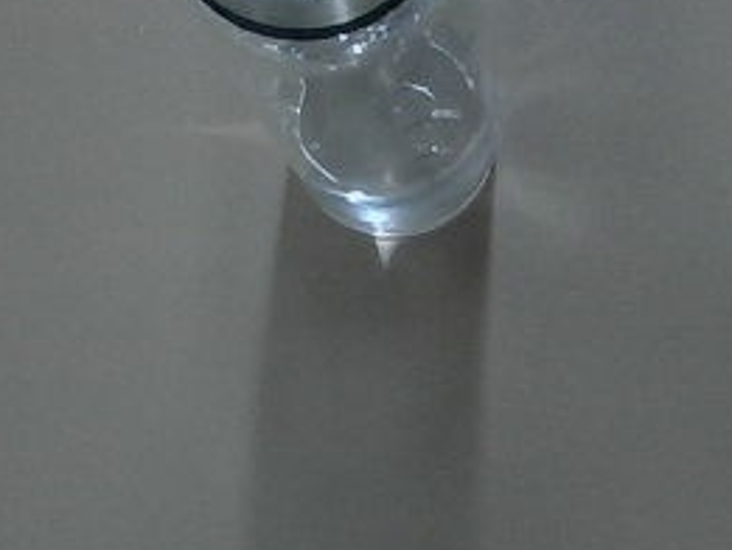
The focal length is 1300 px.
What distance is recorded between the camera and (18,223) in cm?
39.0

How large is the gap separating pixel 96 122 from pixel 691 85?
7.03 inches

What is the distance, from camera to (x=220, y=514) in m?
0.370

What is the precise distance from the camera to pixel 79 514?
1.226ft

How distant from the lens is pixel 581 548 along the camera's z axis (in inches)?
14.11

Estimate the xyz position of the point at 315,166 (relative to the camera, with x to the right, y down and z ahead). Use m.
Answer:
(-0.013, -0.028, 0.334)

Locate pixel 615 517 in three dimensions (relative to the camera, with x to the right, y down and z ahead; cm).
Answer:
(6.8, 6.6, 35.9)

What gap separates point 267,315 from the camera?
378 millimetres

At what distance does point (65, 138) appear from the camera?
393 mm

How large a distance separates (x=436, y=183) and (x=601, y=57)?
0.077m

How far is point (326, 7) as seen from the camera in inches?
8.81

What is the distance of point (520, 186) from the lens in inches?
14.84

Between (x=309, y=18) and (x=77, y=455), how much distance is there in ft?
0.628

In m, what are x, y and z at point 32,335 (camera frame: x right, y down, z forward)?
(-0.096, 0.017, 0.384)

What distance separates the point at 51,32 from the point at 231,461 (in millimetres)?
142

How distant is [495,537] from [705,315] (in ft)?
0.278

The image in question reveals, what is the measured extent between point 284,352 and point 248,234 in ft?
0.119

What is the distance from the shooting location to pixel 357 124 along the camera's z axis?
31.5 cm
